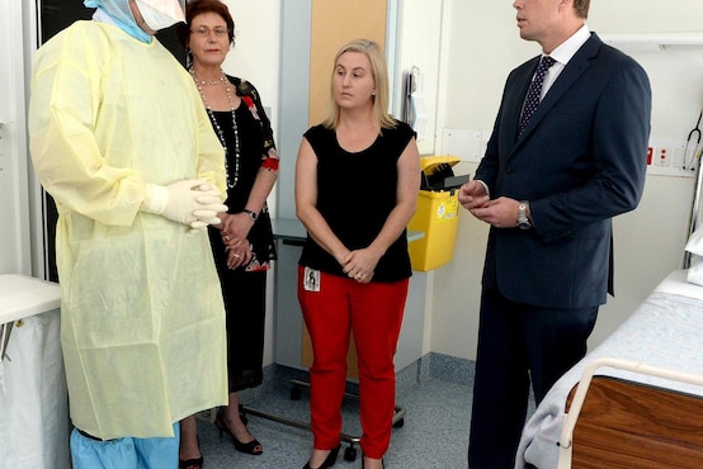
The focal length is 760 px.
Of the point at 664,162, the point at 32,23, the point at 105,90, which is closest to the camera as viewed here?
the point at 105,90

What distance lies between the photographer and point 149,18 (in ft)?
6.57

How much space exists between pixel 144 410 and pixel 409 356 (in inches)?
71.1

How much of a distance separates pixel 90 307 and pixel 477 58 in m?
2.31

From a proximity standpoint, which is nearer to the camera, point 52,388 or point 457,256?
point 52,388

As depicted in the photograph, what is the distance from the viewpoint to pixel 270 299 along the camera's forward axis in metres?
3.43

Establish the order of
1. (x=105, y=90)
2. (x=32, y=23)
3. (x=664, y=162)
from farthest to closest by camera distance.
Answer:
1. (x=664, y=162)
2. (x=32, y=23)
3. (x=105, y=90)

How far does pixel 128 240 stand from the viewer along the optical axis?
6.39ft

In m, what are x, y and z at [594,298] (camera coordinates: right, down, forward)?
(0.70, 0.18, 2.22)

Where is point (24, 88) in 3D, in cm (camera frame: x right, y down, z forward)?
(-99, -44, 227)

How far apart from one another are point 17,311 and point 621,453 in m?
1.44

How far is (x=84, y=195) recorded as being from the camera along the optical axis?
6.01 feet

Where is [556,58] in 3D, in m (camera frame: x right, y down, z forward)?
(0.58, -0.50, 2.22)

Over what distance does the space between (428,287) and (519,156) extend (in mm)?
1613

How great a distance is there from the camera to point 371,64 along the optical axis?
99.2 inches

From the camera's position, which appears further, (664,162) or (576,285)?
(664,162)

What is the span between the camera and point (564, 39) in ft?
7.24

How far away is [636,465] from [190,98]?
150cm

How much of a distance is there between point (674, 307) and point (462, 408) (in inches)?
48.1

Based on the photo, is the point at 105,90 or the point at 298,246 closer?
the point at 105,90

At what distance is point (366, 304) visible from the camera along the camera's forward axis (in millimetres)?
2573

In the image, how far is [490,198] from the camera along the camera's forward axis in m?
2.40

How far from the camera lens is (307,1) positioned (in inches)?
129
